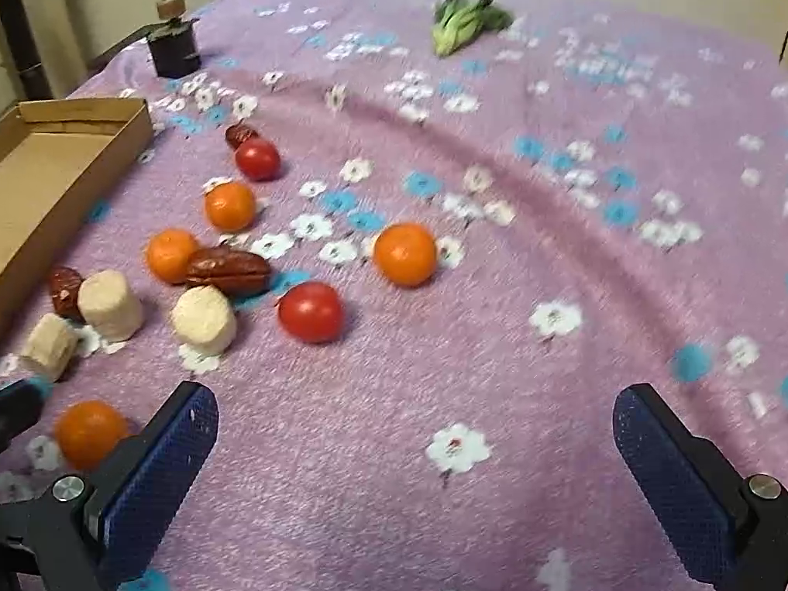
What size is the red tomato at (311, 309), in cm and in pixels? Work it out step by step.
Real size ≈ 2.9 cm
Opposite edges: (311, 281), (311, 342)
Size in pixels = 342 - 281 = 61 px
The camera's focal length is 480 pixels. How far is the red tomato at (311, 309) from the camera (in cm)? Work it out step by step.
Distance = focal length * real size / size in pixels = 480 * 2.9 / 61 = 22.8 cm
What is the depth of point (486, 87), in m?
0.414
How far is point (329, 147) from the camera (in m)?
0.340
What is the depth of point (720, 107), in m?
0.407
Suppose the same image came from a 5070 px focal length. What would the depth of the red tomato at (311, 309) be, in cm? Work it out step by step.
Distance = focal length * real size / size in pixels = 5070 * 2.9 / 61 = 241.0 cm
